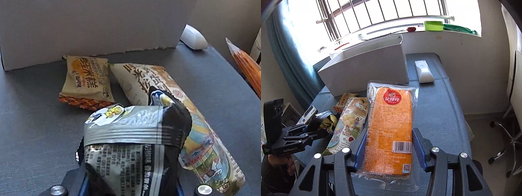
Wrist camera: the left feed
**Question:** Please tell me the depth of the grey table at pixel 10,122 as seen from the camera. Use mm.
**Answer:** Seen from the camera, the grey table at pixel 10,122 lies at a depth of 152 mm.

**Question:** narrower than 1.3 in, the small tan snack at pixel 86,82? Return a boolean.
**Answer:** False

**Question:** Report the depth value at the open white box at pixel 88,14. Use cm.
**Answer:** The open white box at pixel 88,14 appears at a camera distance of 19.6 cm.

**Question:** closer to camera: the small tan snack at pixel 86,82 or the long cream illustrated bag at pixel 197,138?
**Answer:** Between the small tan snack at pixel 86,82 and the long cream illustrated bag at pixel 197,138, the lens is nearest to the long cream illustrated bag.

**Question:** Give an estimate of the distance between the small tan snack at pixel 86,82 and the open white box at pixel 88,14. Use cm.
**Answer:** Taking depth into account, the small tan snack at pixel 86,82 and the open white box at pixel 88,14 are 8.1 cm apart.

